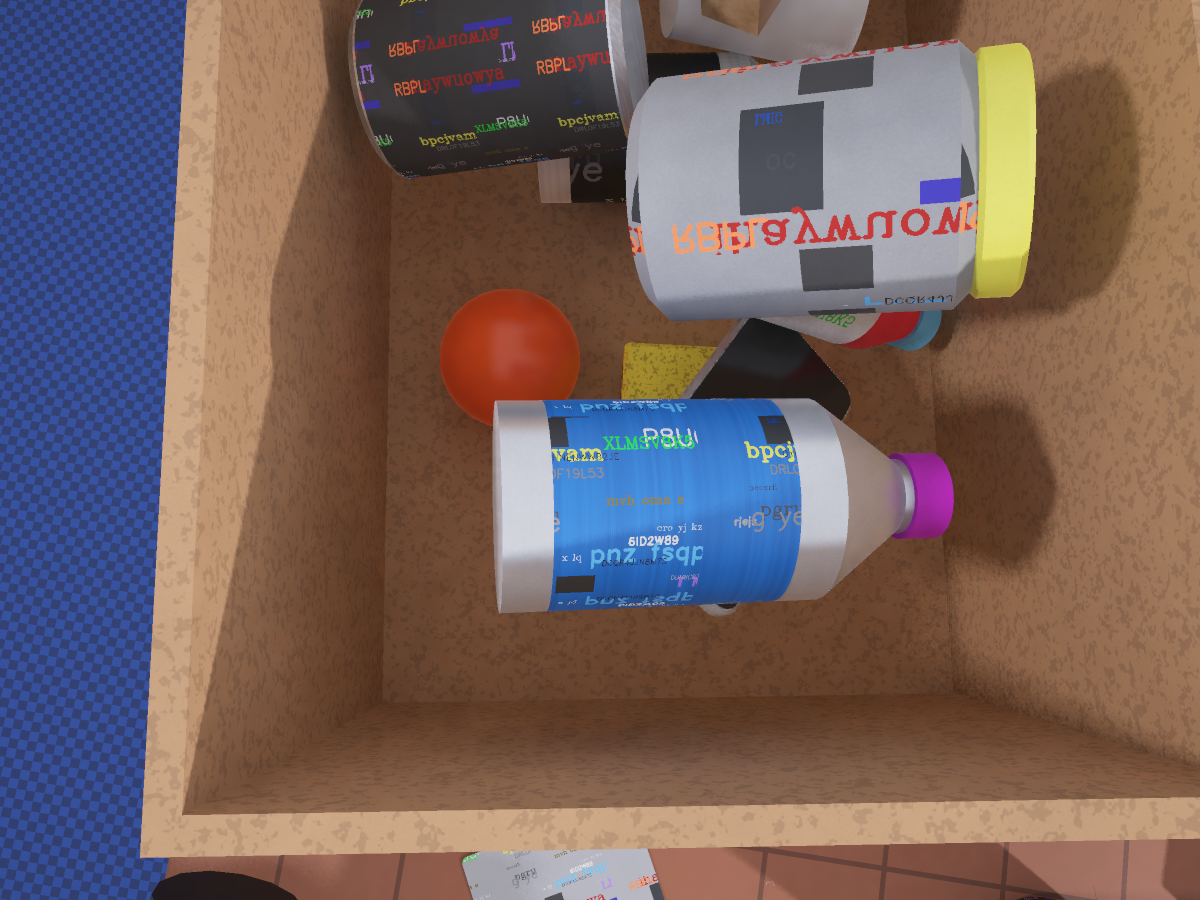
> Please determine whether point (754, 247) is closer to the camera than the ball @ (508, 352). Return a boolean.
true
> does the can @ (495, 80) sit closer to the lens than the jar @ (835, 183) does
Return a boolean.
false
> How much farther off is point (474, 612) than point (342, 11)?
0.060 metres
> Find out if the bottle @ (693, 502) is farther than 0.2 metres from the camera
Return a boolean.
true
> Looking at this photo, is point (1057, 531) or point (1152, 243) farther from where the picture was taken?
point (1057, 531)
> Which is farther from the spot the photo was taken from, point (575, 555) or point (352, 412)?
point (352, 412)
